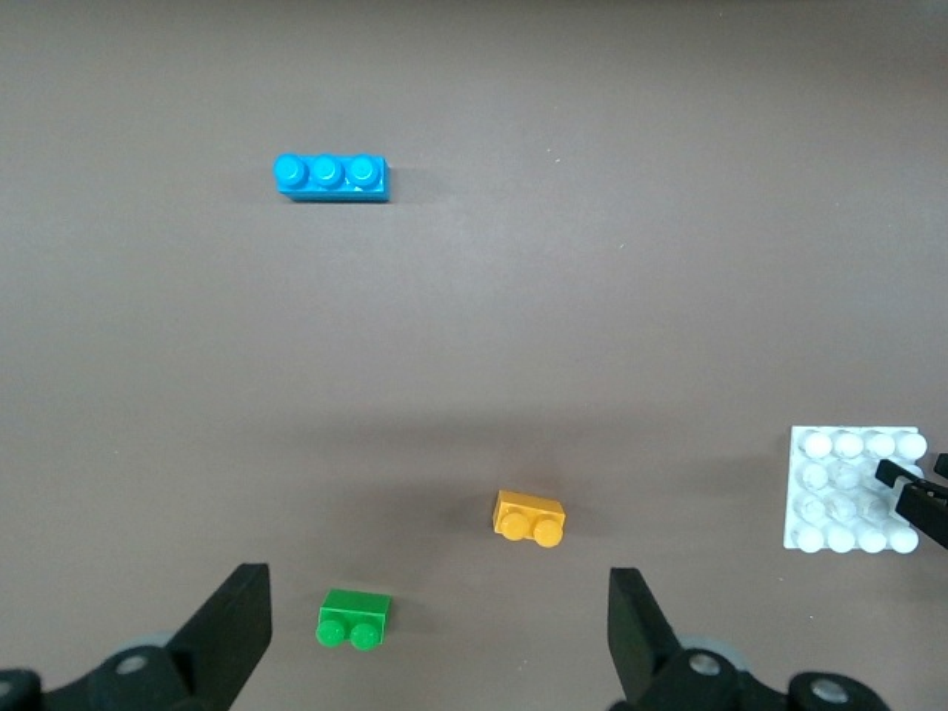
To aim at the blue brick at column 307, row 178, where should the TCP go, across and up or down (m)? left by 0.139, up by 0.192
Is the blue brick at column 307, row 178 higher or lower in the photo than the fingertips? higher
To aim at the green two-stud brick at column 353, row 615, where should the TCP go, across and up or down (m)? left by 0.108, down by 0.208
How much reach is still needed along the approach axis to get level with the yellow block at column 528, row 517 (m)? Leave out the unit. 0.361
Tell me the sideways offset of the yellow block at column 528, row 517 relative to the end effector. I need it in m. right by 0.056
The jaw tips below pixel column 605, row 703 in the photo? no
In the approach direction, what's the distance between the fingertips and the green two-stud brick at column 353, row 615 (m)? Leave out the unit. 0.356
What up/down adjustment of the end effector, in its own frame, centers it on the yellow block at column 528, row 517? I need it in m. down by 0.114
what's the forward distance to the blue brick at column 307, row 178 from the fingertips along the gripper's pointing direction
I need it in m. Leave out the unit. 0.350
